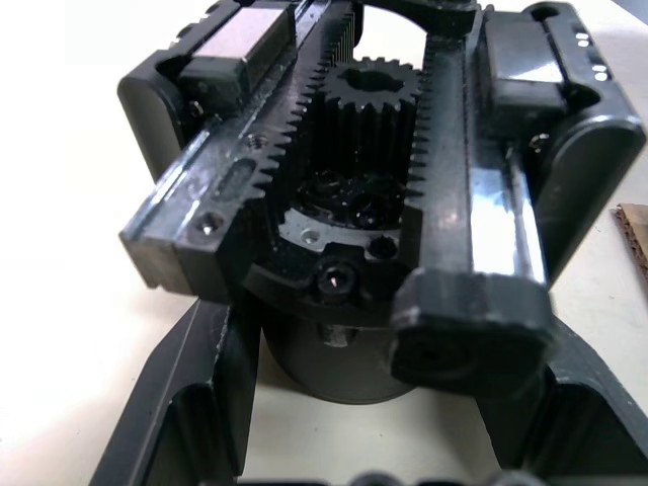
### What is the distance between the spot at pixel (335, 24) and the spot at pixel (488, 419), measured point to point in cm?
7.8

### Checking: how far is the spot at pixel (488, 419) from my camera right now in cm?
7.6

### The spot at pixel (100, 369) — depth in cm?
8.8

### Estimate depth: the spot at pixel (207, 357). In cm, please.
6.2

### Under 3 centimetres from the camera, the spot at pixel (85, 439)?
No.

### Compute the depth of the spot at pixel (335, 24) in camera coordinates. In cm, please.
6.8

